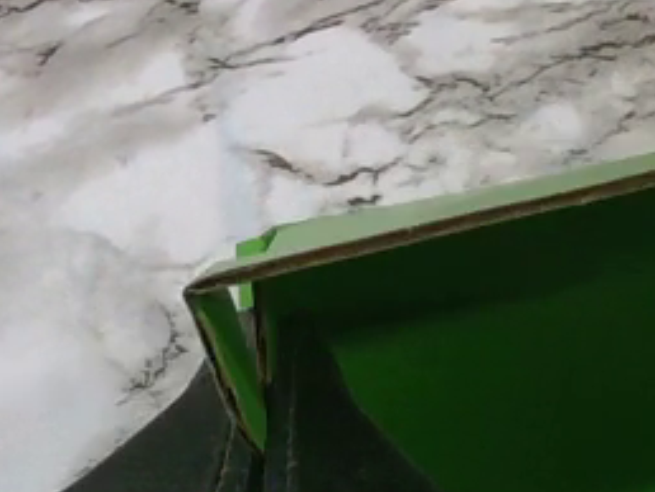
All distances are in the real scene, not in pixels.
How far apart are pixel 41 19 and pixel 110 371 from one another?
9.3 cm

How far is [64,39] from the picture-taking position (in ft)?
0.772

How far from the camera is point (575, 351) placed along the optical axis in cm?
18.1

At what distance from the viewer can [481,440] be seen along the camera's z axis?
0.175m

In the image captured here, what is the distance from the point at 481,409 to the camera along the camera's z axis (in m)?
0.178

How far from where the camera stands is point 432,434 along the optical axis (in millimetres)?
177

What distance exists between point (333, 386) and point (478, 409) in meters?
0.072

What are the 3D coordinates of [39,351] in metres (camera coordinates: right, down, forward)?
(-0.058, 0.021, 0.201)

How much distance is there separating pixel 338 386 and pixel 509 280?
0.077 metres

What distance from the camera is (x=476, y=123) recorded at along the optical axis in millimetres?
217

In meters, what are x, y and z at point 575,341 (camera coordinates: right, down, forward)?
(0.045, 0.017, 0.182)

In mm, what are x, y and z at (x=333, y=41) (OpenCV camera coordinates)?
(1, -47, 230)

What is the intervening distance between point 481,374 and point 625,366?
26 millimetres

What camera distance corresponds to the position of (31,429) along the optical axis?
194 mm

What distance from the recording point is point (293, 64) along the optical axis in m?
0.228

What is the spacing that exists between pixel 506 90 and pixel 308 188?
0.050m

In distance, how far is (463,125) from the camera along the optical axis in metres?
0.218
